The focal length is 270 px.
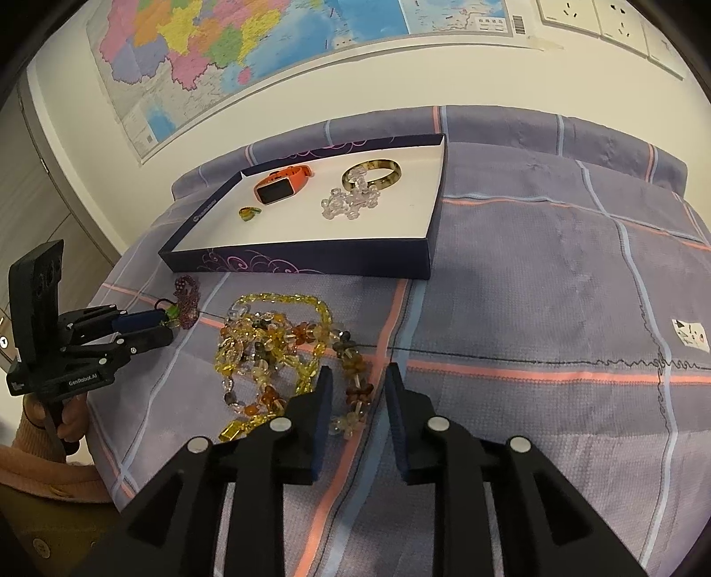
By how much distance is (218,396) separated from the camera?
149 mm

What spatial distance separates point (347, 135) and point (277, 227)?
0.683 feet

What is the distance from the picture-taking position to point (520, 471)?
52mm

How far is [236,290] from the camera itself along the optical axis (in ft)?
0.691

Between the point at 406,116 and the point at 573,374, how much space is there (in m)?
0.356

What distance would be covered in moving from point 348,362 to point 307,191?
0.725ft

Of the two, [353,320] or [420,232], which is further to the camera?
[420,232]

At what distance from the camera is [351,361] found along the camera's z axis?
0.136 m

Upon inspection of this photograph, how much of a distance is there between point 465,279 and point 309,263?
0.338ft

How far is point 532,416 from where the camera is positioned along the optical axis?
95mm

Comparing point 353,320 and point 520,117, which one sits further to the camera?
point 520,117

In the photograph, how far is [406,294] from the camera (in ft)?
0.522

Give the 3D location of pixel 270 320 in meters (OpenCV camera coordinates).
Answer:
(-0.058, 0.009, 0.174)

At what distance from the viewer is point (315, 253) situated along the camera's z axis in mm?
173

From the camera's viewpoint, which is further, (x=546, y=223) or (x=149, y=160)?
(x=149, y=160)

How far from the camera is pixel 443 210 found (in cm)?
20.1

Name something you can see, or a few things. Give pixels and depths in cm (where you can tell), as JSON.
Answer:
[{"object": "clear crystal bracelet", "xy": [350, 202]}, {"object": "wall map", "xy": [249, 48]}, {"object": "orange watch", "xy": [281, 184], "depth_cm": 27.5}, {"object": "checked purple bedspread", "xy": [555, 310], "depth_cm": 12.2}, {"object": "dark blue tray", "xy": [310, 262], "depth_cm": 18.2}, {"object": "tortoiseshell bangle", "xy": [372, 173]}]

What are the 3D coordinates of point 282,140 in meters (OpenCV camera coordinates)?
(-0.125, -0.280, 0.384)
